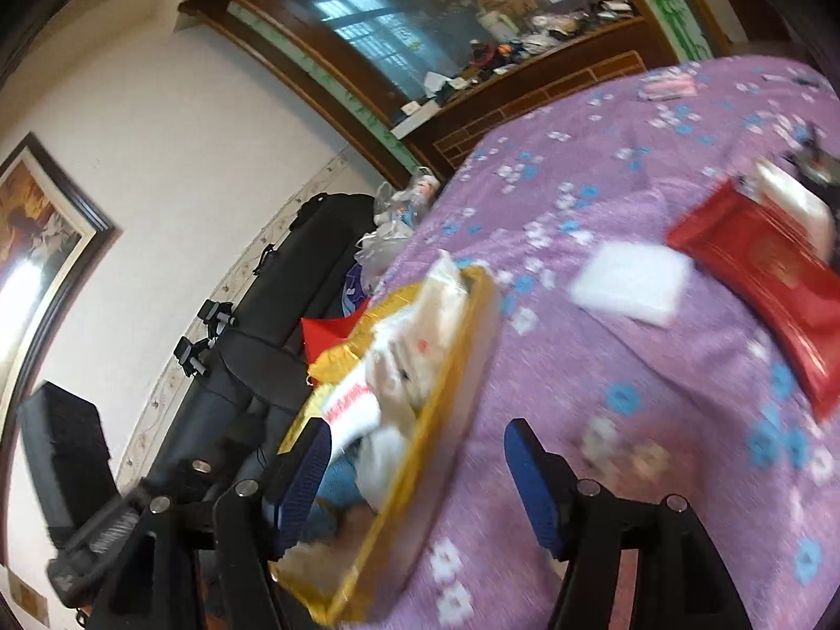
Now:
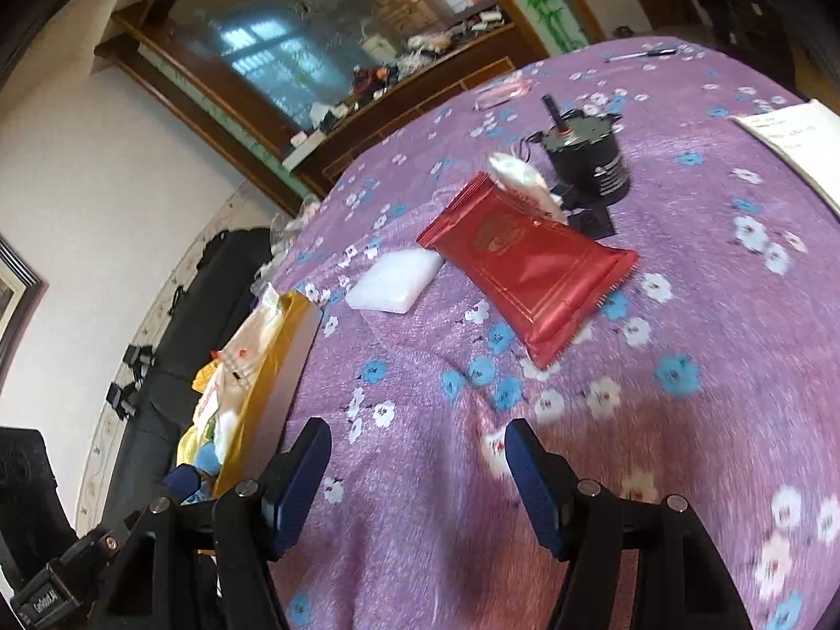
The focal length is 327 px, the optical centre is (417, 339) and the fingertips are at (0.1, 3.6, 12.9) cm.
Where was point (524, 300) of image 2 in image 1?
[814, 345]
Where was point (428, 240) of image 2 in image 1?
[679, 239]
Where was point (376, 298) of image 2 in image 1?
[623, 300]
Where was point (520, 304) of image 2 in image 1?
[812, 347]
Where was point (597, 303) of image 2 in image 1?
out of view
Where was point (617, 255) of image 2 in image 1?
out of view
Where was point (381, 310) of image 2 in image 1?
[631, 317]
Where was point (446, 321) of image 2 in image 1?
[720, 347]
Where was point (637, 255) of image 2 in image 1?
out of view
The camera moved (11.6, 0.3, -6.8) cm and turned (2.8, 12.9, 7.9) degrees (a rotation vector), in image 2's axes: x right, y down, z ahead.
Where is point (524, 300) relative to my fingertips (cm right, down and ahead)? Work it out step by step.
Same point in image 1: (814, 345)
Lens distortion: too large to triangulate
Depth: about 17.1 cm
Right of the camera: about 5.9 cm
Down from the camera: about -2.1 cm
From the fingertips = (right, down, depth) - fingertips = (5.9, -2.1, 17.1) - (0.1, 3.6, 12.9) = (5.8, -5.7, 4.2) cm
Would the fingertips close on that exact spot? no
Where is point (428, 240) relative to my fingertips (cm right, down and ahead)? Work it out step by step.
Same point in image 1: (679, 239)
Lens distortion: too large to triangulate
Depth: about 26.4 cm
Right of the camera: about 0.9 cm
Down from the camera: about -8.2 cm
From the fingertips = (right, down, depth) - fingertips = (0.9, -8.2, 26.4) - (0.1, 3.6, 12.9) = (0.8, -11.8, 13.5) cm
Would the fingertips close on that exact spot? no
